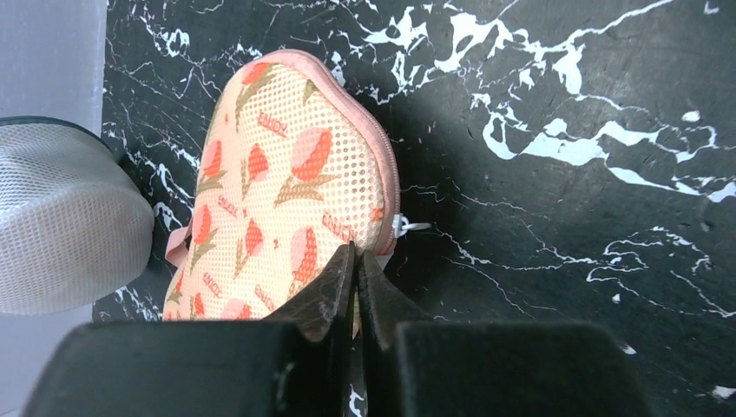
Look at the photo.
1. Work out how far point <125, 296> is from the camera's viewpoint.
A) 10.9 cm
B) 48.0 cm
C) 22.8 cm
B)
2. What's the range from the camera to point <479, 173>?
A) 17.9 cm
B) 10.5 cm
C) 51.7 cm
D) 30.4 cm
A)
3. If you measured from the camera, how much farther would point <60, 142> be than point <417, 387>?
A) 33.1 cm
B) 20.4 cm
A)
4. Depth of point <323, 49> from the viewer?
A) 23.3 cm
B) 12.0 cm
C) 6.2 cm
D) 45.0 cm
A)
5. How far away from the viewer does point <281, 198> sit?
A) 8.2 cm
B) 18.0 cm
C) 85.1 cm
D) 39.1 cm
B)
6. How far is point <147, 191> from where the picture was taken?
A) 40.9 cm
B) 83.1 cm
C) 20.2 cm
A)
